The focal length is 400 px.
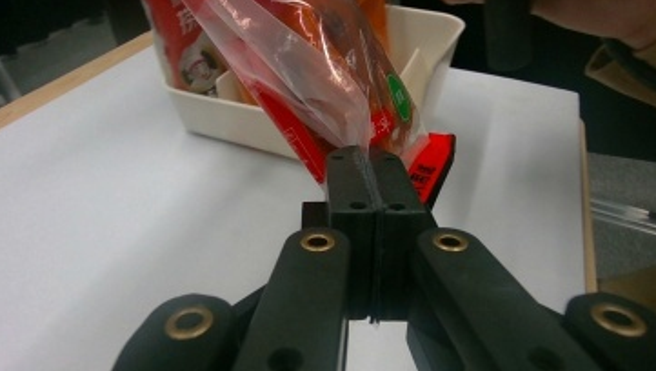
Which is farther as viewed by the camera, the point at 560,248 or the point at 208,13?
the point at 560,248

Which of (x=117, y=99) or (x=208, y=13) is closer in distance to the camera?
(x=208, y=13)

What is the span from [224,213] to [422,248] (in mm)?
242

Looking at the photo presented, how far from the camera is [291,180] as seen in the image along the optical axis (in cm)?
32.3

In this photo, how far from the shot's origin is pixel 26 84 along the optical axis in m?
1.761

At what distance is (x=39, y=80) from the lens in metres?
1.786

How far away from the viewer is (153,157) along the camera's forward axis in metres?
0.347

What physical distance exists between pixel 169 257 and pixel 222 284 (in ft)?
0.149

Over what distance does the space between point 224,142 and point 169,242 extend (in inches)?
4.59

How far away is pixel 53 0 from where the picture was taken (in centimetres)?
207.7

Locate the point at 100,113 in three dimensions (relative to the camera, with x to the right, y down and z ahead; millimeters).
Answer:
(-228, -72, 400)

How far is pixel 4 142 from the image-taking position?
0.364m

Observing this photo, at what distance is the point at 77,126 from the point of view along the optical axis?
1.260ft

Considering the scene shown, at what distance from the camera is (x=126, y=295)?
0.802ft

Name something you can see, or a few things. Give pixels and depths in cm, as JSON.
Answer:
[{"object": "packet", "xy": [313, 79], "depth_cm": 12.4}, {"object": "cream tray", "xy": [422, 33], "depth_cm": 34.9}]

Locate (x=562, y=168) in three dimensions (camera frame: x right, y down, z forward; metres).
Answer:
(0.201, -0.015, 0.333)

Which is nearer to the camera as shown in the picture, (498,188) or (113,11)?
(498,188)

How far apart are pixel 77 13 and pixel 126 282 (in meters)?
2.524
